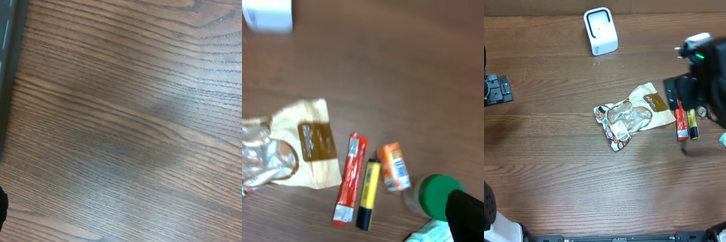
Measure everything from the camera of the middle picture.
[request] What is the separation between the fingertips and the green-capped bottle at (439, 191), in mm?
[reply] 270mm in a straight line.
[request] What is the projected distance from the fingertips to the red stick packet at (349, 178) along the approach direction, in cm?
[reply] Roughly 22.7cm ahead of the tips.
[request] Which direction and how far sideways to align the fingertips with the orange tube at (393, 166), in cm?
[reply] 7.9cm to the right, roughly.
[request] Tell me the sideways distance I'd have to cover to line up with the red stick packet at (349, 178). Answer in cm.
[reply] Probably 1.0cm to the right.
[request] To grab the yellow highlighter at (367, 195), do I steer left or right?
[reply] Easy: right.
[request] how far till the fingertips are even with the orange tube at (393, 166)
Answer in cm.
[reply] 21.4cm from the fingertips.
